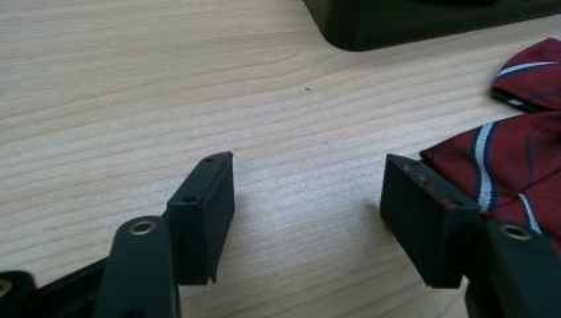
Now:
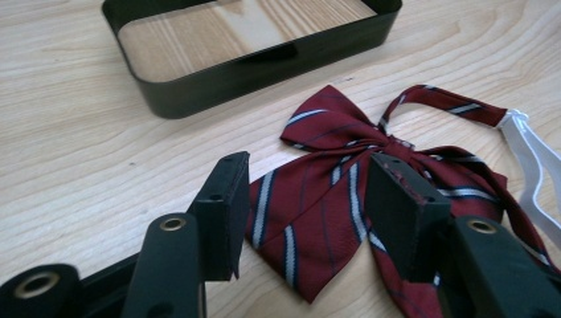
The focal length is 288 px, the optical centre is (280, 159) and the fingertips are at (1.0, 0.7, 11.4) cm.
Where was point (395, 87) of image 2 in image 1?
out of view
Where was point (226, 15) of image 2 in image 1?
out of view
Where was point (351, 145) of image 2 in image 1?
out of view
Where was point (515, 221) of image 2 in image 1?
out of view
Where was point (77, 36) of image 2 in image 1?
out of view
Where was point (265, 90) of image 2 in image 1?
[459, 37]
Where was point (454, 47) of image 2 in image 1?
out of view
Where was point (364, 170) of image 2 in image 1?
out of view
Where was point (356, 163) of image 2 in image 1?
out of view
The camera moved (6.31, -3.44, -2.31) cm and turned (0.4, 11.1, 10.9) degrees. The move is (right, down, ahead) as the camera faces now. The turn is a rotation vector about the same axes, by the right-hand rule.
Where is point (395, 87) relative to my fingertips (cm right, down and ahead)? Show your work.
Match in image 1: out of view, so can't triangulate
Depth by eye: about 20.8 cm
Right of the camera = (x - centre x) * depth / focal length = (395 - 280) * 20.8 / 288 = 8.3 cm
Down from the camera = (y - centre y) * depth / focal length = (87 - 159) * 20.8 / 288 = -5.2 cm
From the fingertips = (right, down, depth) - fingertips = (8.3, -5.2, 20.8) - (1.0, 0.7, 11.4) = (7.3, -5.9, 9.4) cm
Between the fingers? no
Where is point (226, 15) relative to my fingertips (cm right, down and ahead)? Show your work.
Match in image 1: out of view, so can't triangulate
Depth by eye: about 22.4 cm
Right of the camera = (x - centre x) * depth / focal length = (226 - 280) * 22.4 / 288 = -4.2 cm
Down from the camera = (y - centre y) * depth / focal length = (15 - 159) * 22.4 / 288 = -11.2 cm
From the fingertips = (right, down, depth) - fingertips = (-4.2, -11.2, 22.4) - (1.0, 0.7, 11.4) = (-5.2, -11.9, 11.0) cm
Between the fingers? no
